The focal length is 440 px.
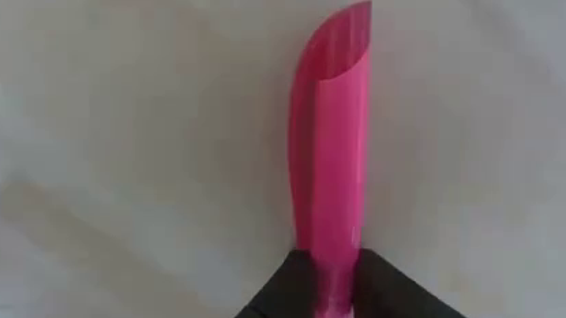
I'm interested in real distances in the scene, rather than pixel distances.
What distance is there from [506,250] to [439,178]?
0.088 ft

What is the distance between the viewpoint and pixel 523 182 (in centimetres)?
10.0

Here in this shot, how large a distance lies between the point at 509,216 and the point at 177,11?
0.084 metres

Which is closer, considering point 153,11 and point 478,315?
point 153,11

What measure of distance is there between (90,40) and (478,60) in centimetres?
7.6

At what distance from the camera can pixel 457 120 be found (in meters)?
0.095

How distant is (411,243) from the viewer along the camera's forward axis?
101 mm

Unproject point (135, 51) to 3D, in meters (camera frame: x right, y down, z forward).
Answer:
(-0.027, -0.020, 0.084)

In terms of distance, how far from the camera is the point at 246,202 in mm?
94

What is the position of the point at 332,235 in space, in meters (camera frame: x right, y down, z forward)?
(0.011, 0.016, 0.095)

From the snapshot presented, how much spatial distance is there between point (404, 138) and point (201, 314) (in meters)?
0.060

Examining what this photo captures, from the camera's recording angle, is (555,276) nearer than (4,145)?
No

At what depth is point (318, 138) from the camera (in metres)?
0.091

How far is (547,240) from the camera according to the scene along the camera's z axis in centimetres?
10.5

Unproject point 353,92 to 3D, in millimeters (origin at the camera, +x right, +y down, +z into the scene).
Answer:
(14, -13, 89)

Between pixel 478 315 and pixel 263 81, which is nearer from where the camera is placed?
pixel 263 81

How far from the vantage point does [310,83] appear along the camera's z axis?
0.089m

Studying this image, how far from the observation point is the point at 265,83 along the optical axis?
0.290 ft

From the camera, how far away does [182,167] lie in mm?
91

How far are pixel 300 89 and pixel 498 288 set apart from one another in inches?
2.75
